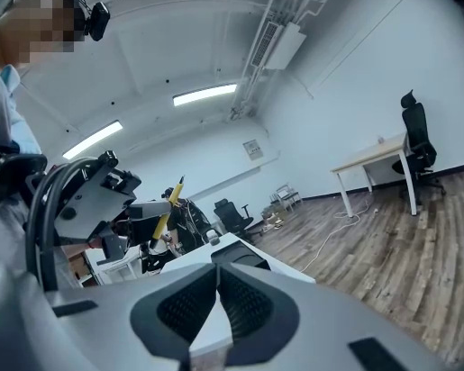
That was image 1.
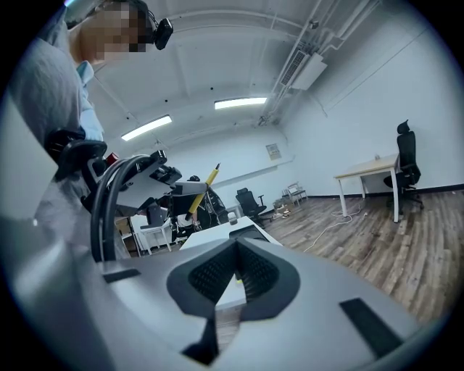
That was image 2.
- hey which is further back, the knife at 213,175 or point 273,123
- point 273,123
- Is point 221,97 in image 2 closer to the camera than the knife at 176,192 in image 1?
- no
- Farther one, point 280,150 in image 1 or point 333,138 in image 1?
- point 280,150 in image 1
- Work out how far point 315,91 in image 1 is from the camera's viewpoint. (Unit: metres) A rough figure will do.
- 2.2 m
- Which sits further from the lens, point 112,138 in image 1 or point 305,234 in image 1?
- point 112,138 in image 1
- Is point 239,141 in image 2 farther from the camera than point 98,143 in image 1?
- yes
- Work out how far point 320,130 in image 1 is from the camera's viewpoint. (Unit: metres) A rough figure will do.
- 2.5 m
